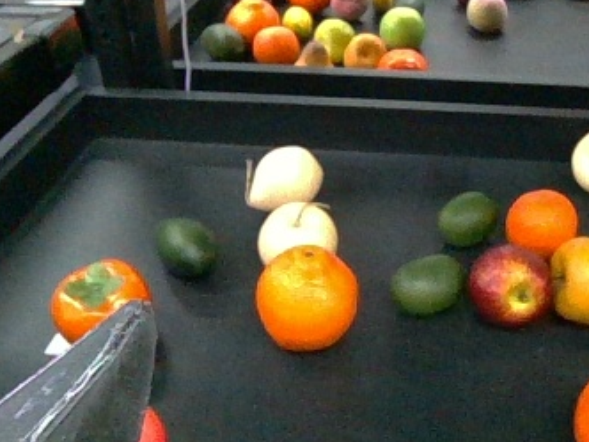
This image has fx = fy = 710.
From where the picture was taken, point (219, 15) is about 145.5 centimetres away.
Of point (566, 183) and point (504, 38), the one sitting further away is point (504, 38).
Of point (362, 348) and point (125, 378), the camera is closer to point (125, 378).
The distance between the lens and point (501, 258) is 68.3 centimetres.
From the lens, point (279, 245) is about 75.4 centimetres away.
